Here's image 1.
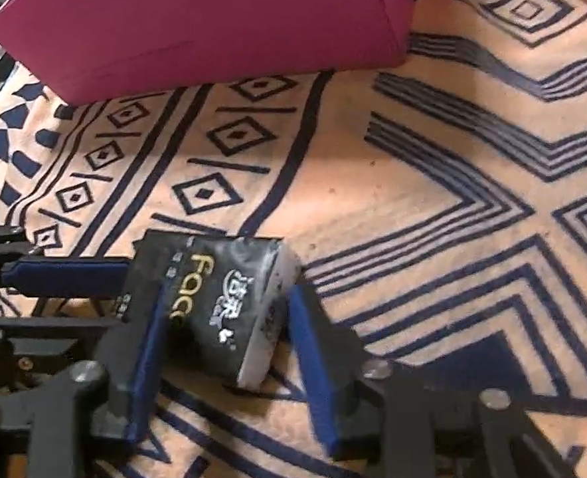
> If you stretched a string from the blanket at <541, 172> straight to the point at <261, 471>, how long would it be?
My estimate is 11.4 cm.
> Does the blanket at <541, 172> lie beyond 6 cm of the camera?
yes
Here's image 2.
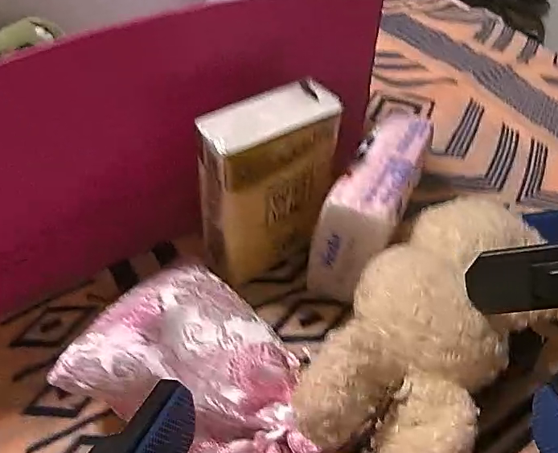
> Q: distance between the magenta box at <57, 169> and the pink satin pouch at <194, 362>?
roughly 7.8 cm
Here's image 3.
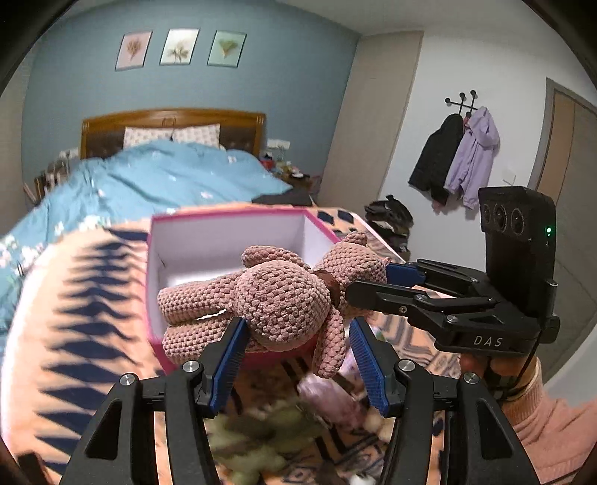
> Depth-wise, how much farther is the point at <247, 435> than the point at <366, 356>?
The point at <247, 435> is farther by 8.0 cm.
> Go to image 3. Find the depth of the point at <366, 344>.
Roughly 9.1 cm.
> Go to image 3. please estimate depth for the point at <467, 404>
Depth: 5.1 cm.
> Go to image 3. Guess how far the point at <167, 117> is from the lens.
I'd say 129.4 cm.
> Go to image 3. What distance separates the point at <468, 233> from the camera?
The point at <468, 233> sits about 118.6 cm away.
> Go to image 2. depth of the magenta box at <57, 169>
15.7 cm or so.
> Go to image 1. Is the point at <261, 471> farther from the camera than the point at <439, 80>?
no
